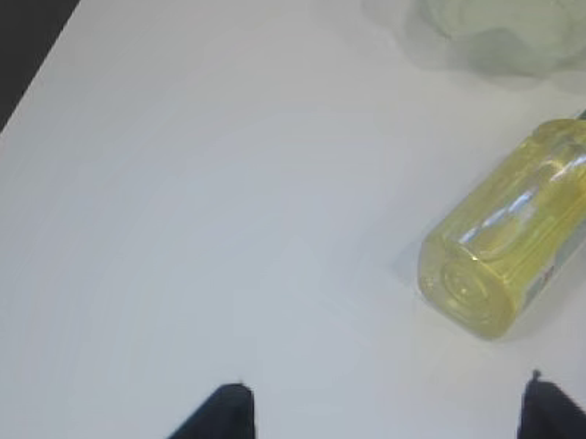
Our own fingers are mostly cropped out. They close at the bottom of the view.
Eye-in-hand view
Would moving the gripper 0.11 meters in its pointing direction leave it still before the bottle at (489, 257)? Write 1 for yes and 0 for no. 1
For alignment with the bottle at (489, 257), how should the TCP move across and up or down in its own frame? In the gripper's own frame, pointing the fingers straight at the bottle at (489, 257) calls for a shift of 55 millimeters to the right and 68 millimeters down.
